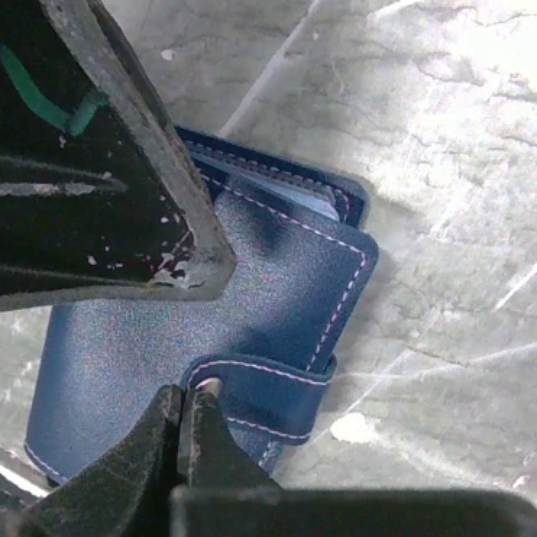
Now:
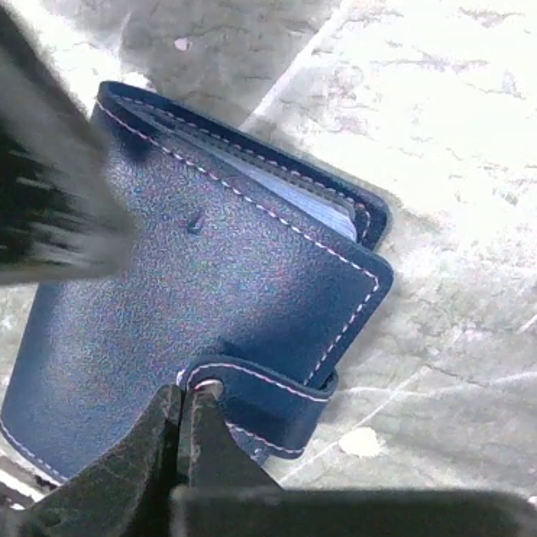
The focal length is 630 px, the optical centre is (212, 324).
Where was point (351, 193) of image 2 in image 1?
[328, 182]
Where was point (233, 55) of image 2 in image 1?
[214, 62]
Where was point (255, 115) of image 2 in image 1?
[236, 115]
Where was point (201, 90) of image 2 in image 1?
[186, 96]
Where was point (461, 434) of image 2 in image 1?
[446, 416]
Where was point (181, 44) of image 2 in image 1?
[167, 54]
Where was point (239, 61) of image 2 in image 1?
[219, 67]
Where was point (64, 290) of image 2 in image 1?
hidden
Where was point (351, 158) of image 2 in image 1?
[325, 151]
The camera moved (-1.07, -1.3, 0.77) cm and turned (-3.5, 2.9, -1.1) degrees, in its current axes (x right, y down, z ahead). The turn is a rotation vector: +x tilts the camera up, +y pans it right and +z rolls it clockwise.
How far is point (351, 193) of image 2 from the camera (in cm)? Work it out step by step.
Match in image 1: (328, 182)
Lens distortion: small
Corrected for the turn = (328, 182) rotated by (3.5, -2.9, 1.1) degrees = (300, 144)
Disparity in x = 300 - 351 = -51 px
Pixels from centre = 300 - 212 = 88 px
Depth = (focal length × move right - pixels from centre × move ahead) / disparity = (630 × (-1.07) - 88 × 0.77) / (-51) = (-674.1 - 67.76) / (-51) = -741.86 / (-51) = 14.5 cm
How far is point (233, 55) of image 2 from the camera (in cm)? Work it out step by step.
Match in image 1: (214, 62)
Lens distortion: small
Corrected for the turn = (214, 62) rotated by (3.5, -2.9, 1.1) degrees = (187, 15)
Disparity in x = 187 - 233 = -46 px
Pixels from centre = 187 - 212 = -25 px
Depth = (focal length × move right - pixels from centre × move ahead) / disparity = (630 × (-1.07) - (-25) × 0.77) / (-46) = (-674.1 - (-19.25)) / (-46) = -654.85 / (-46) = 14.2 cm
